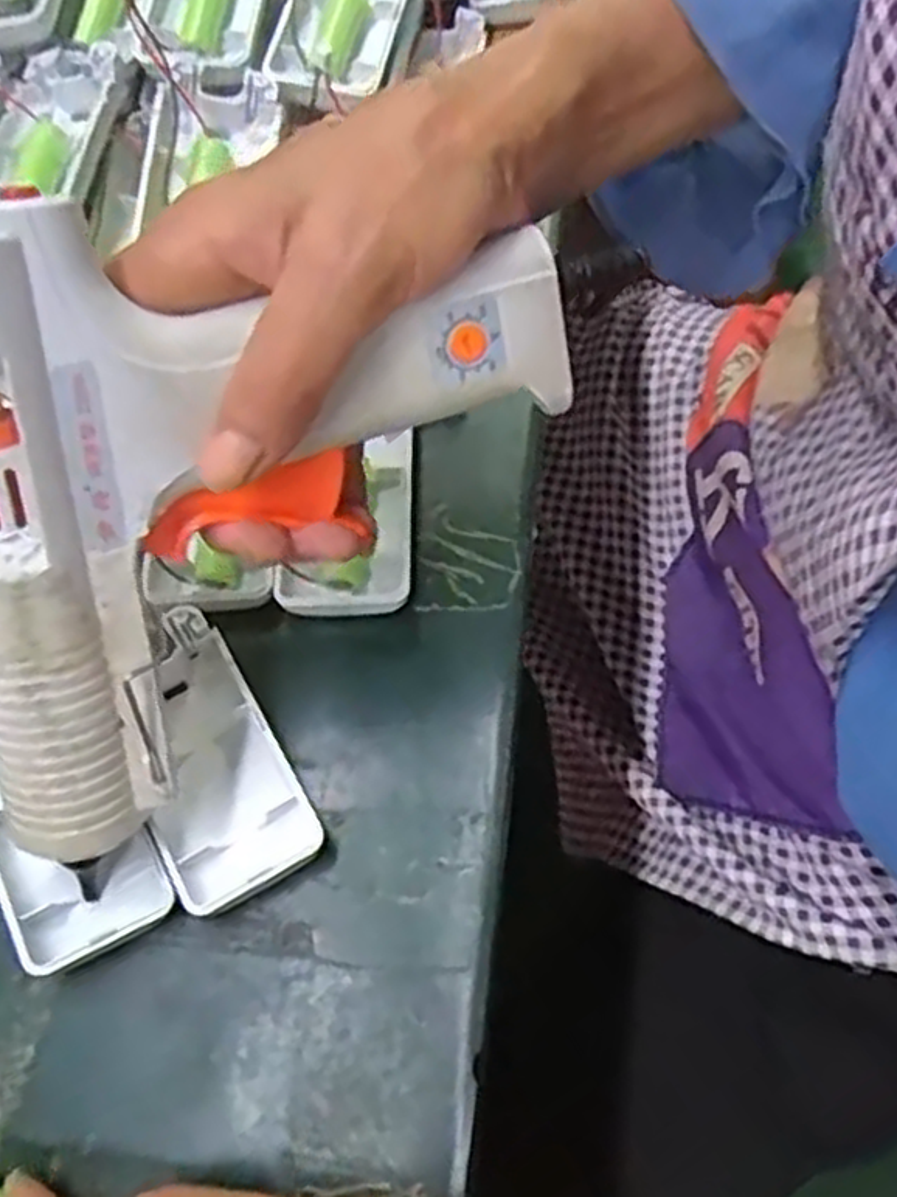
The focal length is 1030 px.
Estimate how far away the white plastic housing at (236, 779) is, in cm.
32.5
